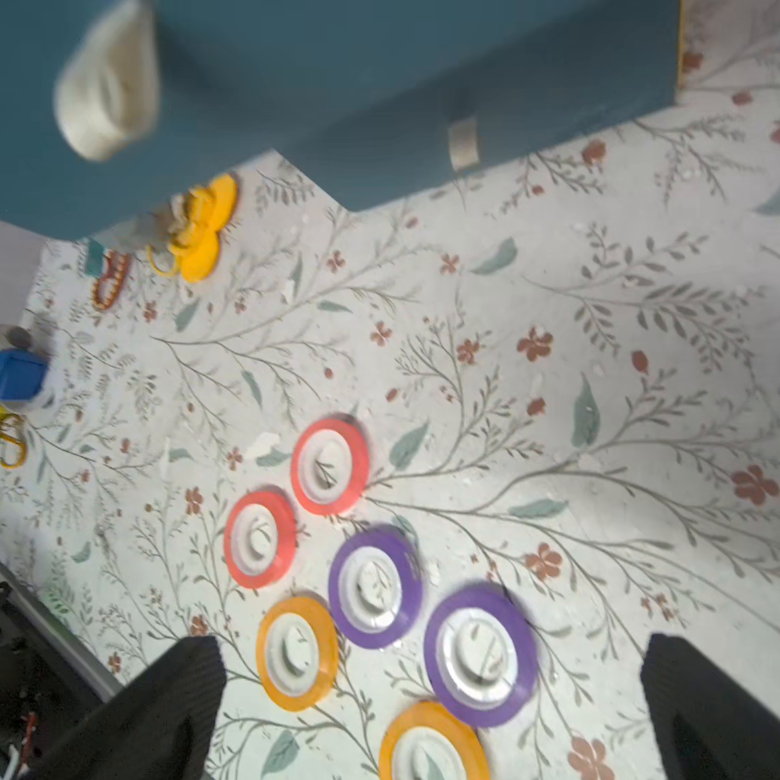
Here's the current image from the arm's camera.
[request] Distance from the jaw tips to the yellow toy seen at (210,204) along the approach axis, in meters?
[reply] 0.329 m
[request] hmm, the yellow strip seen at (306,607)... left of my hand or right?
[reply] left
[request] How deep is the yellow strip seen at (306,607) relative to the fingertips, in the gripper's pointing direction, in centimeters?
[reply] 12.4 cm
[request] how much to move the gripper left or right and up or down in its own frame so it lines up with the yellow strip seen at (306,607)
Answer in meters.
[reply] left 0.073 m; down 0.128 m
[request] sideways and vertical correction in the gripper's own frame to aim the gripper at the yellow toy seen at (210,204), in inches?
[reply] left 7.0 in; up 2.2 in
